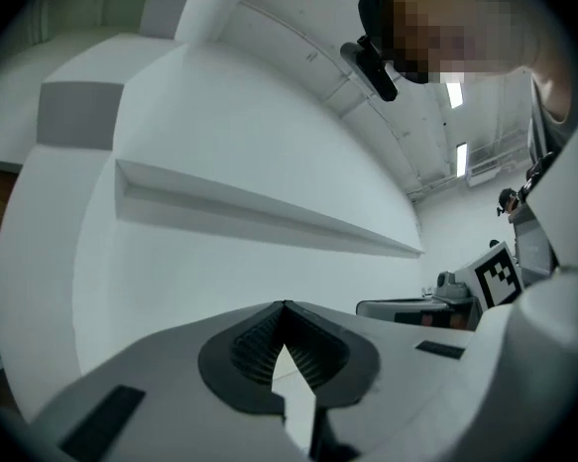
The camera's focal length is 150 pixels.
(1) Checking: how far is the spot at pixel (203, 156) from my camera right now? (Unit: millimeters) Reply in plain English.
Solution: Roughly 448 mm from the viewpoint.
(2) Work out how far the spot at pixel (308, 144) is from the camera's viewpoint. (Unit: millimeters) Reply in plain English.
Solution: I'd estimate 916 mm.
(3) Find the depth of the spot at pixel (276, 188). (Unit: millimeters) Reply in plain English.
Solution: That's 619 mm.
